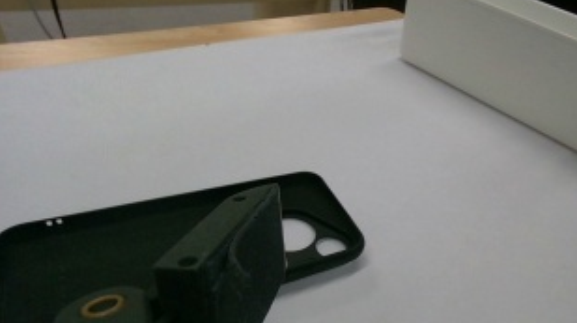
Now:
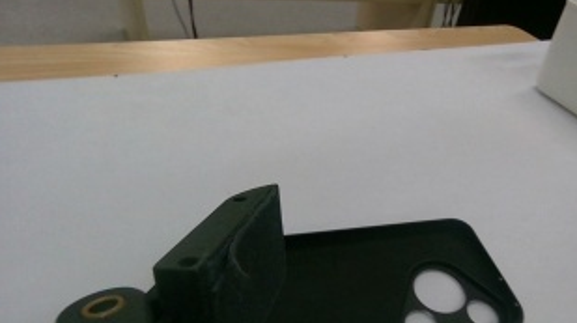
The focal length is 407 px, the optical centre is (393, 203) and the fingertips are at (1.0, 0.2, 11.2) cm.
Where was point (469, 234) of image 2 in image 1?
[320, 183]
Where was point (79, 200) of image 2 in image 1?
out of view
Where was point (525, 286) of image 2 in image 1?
[373, 221]
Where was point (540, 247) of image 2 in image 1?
[390, 188]
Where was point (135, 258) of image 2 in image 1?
out of view
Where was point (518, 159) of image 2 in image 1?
[378, 119]
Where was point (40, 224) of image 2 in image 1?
out of view
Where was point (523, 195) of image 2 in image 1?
[379, 148]
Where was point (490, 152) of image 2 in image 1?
[351, 115]
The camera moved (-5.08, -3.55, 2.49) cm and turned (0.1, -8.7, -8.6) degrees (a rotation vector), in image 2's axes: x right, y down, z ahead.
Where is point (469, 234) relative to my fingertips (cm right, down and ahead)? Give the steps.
In image 1: (320, 183)
Lens distortion: small
Corrected for the turn = (320, 183) rotated by (-0.1, 8.7, 8.6) degrees = (386, 178)
Shift in x = 386 - 469 = -83 px
Pixels from centre = 386 - 393 = -7 px
Depth = (focal length * move right - pixels from centre * move ahead) / shift = (407 * (-5.08) - (-7) * 2.49) / (-83) = (-2067.56 - (-17.43)) / (-83) = -2050.13 / (-83) = 24.7 cm
Right of the camera = (x - centre x) * depth / focal length = (469 - 393) * 24.7 / 407 = 4.6 cm
Down from the camera = (y - centre y) * depth / focal length = (234 - 203) * 24.7 / 407 = 1.9 cm
From the fingertips = (right, down, depth) - fingertips = (4.6, 1.9, 24.7) - (1.0, 0.2, 11.2) = (3.6, 1.7, 13.5) cm
Between the fingers? no
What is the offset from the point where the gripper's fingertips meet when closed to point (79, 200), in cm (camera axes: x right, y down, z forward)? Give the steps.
In image 1: out of view, so can't triangulate
Estimated depth: about 21.2 cm
Right of the camera: about -16.6 cm
Down from the camera: about -0.2 cm
From the fingertips = (right, down, depth) - fingertips = (-16.6, -0.2, 21.2) - (1.0, 0.2, 11.2) = (-17.6, -0.4, 10.0) cm
Between the fingers? no
